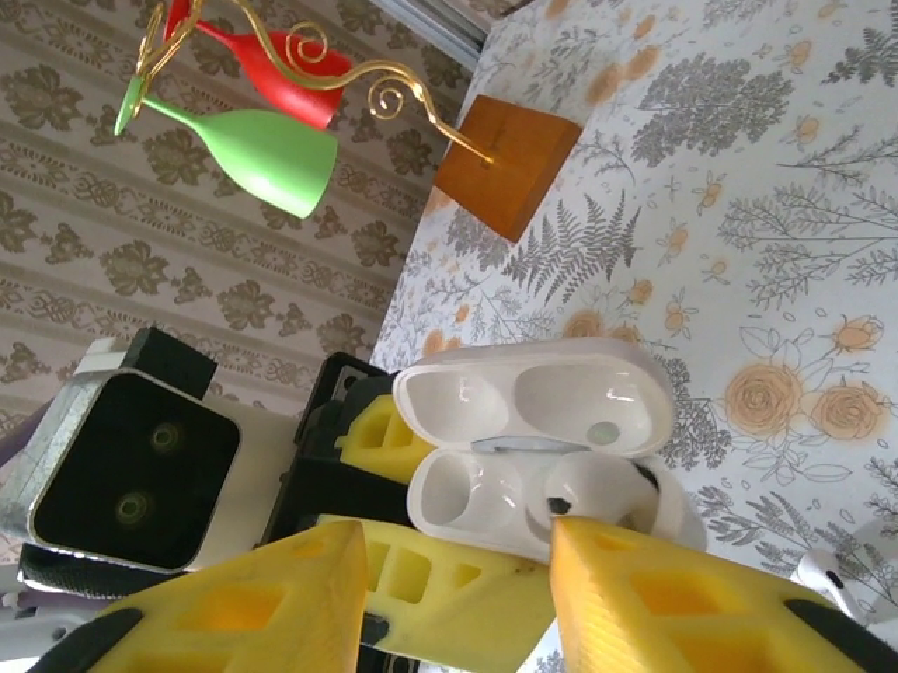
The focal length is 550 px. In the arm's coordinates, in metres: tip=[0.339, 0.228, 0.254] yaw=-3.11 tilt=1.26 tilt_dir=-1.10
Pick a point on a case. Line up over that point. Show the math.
Case: pixel (533, 405)
Spot straight below the gripper: (524, 555)
Gap right in the picture ≈ 0.012 m
Gap up in the picture ≈ 0.025 m
Picture right, in the arm's axes = (cos(yaw), sin(yaw)) = (cos(-3.11), sin(-3.11)) = (-1.000, -0.032)
Picture up, in the arm's axes = (-sin(yaw), cos(yaw)) = (0.032, -1.000)
Move = gap right × picture right + gap up × picture up = 0.012 × (-1.000, -0.032) + 0.025 × (0.032, -1.000) = (-0.011, -0.025) m
Target = tip + move = (0.339, 0.228) + (-0.011, -0.025) = (0.328, 0.203) m
Length of the move = √((-0.011)² + (-0.025)²) = 0.027 m
Already lined up (within 0.02 m)? 0.027 ≥ 0.02, so no
